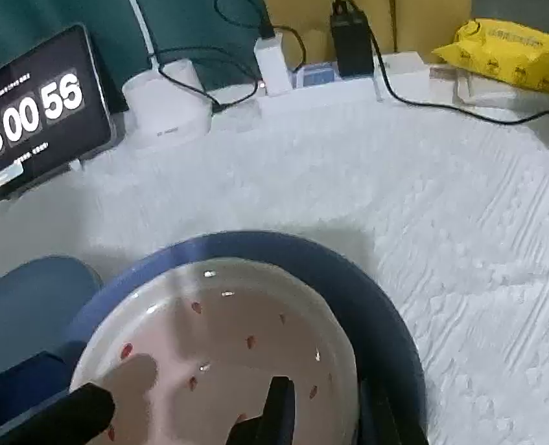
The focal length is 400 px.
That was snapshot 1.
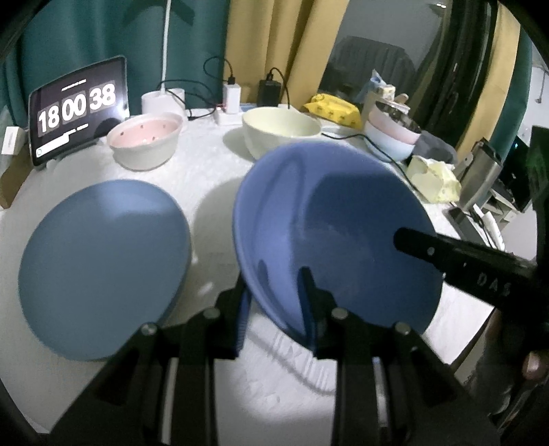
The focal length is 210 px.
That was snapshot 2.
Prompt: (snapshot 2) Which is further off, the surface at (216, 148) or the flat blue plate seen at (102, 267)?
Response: surface at (216, 148)

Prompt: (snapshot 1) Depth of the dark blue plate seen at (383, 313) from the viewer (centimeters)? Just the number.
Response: 13.4

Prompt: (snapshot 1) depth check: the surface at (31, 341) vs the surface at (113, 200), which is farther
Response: surface at (113, 200)

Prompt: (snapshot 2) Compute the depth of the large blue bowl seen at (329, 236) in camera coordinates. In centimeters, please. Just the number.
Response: 19.9

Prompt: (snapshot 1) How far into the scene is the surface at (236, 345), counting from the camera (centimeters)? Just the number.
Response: 16.8

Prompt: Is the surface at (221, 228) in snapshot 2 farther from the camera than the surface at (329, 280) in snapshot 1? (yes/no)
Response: Yes

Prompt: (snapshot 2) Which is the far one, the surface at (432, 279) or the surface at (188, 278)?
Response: surface at (188, 278)

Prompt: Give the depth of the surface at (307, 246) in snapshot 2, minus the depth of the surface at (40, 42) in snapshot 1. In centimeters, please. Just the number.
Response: -23.8

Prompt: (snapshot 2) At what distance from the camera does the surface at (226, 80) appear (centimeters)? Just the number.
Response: 39.7

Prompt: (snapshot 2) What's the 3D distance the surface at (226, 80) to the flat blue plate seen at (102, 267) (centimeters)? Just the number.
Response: 44.9

